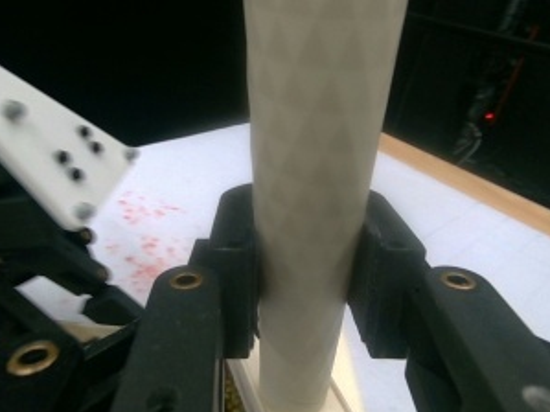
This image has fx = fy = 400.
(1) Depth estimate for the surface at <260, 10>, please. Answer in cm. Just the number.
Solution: 6
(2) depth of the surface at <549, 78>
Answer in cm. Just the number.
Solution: 152
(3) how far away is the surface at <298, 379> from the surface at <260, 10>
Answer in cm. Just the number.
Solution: 9
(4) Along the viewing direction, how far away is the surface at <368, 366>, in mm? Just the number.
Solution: 238
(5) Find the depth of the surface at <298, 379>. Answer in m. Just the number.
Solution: 0.11
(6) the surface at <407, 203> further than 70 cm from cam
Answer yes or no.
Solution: No
